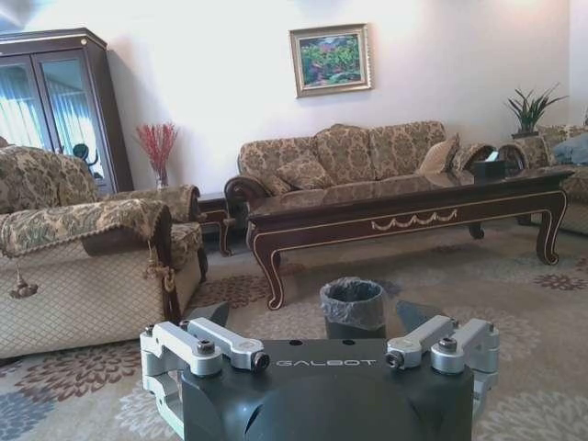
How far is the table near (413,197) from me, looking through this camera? ~1.807 meters
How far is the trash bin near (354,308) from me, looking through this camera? ~1.188 meters
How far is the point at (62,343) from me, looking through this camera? ~1.585 meters
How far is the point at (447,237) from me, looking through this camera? ~2.800 meters
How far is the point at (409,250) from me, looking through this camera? ~2.604 meters
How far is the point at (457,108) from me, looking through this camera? ~3.828 meters
